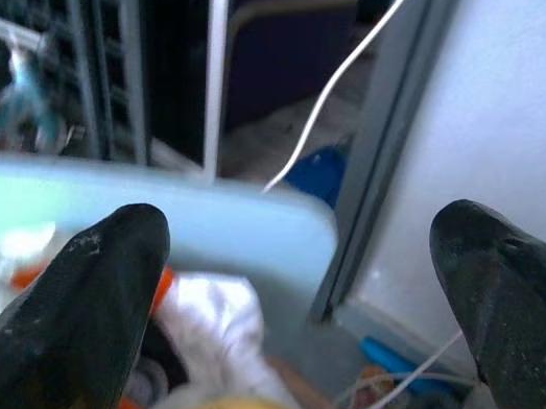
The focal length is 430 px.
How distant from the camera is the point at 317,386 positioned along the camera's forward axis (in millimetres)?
948

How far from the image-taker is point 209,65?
3.878ft

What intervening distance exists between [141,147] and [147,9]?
0.40m

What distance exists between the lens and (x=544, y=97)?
0.67 metres

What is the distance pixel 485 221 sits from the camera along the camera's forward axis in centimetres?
8.6

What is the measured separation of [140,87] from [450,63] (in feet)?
2.65

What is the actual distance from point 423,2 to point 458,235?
68.7 cm

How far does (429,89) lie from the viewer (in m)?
0.76

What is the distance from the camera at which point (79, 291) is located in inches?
2.55

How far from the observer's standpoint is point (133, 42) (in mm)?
1113

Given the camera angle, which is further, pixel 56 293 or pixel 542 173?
pixel 542 173

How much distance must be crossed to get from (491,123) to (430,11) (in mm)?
220

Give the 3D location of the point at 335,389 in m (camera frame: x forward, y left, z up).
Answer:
(0.948, -0.139, -0.412)

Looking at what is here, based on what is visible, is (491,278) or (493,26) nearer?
(491,278)

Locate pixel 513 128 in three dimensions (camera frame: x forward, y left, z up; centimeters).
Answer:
(72.0, -40.8, 12.9)

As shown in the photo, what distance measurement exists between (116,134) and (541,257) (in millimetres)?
1411

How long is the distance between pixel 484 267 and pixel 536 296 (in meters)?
0.01

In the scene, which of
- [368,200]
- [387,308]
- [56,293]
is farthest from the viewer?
[387,308]

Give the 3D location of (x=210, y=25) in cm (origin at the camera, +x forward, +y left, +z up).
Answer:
(111.6, 16.4, 46.9)

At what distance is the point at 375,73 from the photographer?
76.6 centimetres

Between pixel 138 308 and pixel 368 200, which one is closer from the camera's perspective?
pixel 138 308

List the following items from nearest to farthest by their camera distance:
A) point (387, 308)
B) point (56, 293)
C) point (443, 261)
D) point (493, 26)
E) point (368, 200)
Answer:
1. point (56, 293)
2. point (443, 261)
3. point (493, 26)
4. point (368, 200)
5. point (387, 308)

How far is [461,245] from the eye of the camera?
8.8cm
